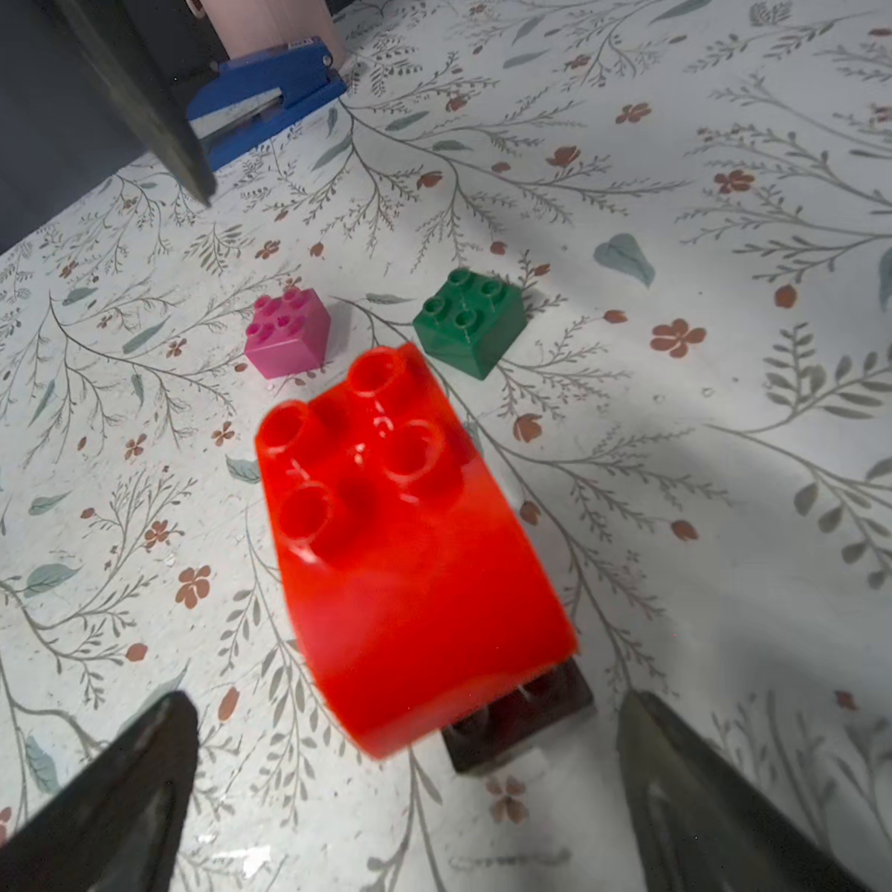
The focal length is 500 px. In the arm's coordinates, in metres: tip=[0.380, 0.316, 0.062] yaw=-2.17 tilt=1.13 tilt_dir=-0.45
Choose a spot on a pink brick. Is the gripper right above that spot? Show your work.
Pink brick: at (287, 340)
Where the gripper would land: (465, 753)
Error right in the image ≈ -0.071 m
Error up in the image ≈ 0.150 m
Image right, in the arm's axes = (cos(yaw), sin(yaw)) = (cos(-2.17), sin(-2.17)) = (-0.564, -0.826)
Image up, in the arm's axes = (-sin(yaw), cos(yaw)) = (0.826, -0.564)
Move = error right * image right + error up * image up = -0.071 * (-0.564, -0.826) + 0.150 * (0.826, -0.564) = (0.164, -0.026) m
Goal = tip + move = (0.380, 0.316) + (0.164, -0.026) = (0.544, 0.290) m
Distance to move = sqrt(0.164^2 + (-0.026)^2) = 0.166 m
Lined up (within 0.02 m)? 0.166 >= 0.02, so no
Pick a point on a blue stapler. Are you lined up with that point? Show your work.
Blue stapler: at (260, 93)
Where the gripper would land: (465, 753)
Error right in the image ≈ -0.136 m
Error up in the image ≈ 0.423 m
Image right, in the arm's axes = (cos(yaw), sin(yaw)) = (cos(-2.17), sin(-2.17)) = (-0.564, -0.826)
Image up, in the arm's axes = (-sin(yaw), cos(yaw)) = (0.826, -0.564)
Move = error right * image right + error up * image up = -0.136 * (-0.564, -0.826) + 0.423 * (0.826, -0.564) = (0.426, -0.126) m
Goal = tip + move = (0.380, 0.316) + (0.426, -0.126) = (0.806, 0.190) m
Distance to move = sqrt(0.426^2 + (-0.126)^2) = 0.444 m
Lined up (within 0.02 m)? 0.444 >= 0.02, so no
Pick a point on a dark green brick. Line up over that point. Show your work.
Dark green brick: at (470, 322)
Where the gripper would land: (465, 753)
Error right in the image ≈ 0.013 m
Error up in the image ≈ 0.129 m
Image right, in the arm's axes = (cos(yaw), sin(yaw)) = (cos(-2.17), sin(-2.17)) = (-0.564, -0.826)
Image up, in the arm's axes = (-sin(yaw), cos(yaw)) = (0.826, -0.564)
Move = error right * image right + error up * image up = 0.013 * (-0.564, -0.826) + 0.129 * (0.826, -0.564) = (0.099, -0.083) m
Goal = tip + move = (0.380, 0.316) + (0.099, -0.083) = (0.479, 0.233) m
Distance to move = sqrt(0.099^2 + (-0.083)^2) = 0.129 m
Already lined up (within 0.02 m)? 0.129 >= 0.02, so no
